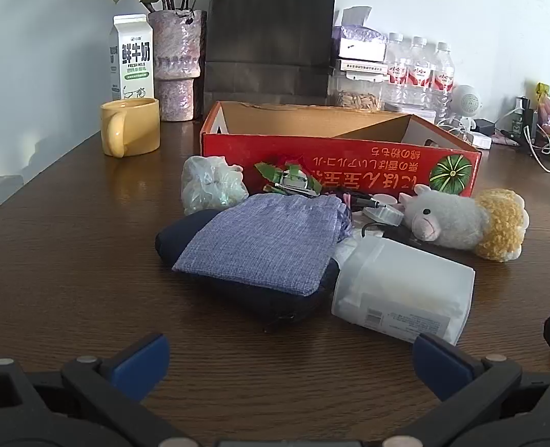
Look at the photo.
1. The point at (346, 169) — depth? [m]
It's 0.411 meters away.
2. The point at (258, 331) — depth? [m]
It's 0.235 meters away.
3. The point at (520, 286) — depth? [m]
It's 0.285 meters away.
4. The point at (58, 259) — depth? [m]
It's 0.294 meters away.
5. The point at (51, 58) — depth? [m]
It's 0.790 meters away.
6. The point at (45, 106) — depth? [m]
It's 0.845 meters away.
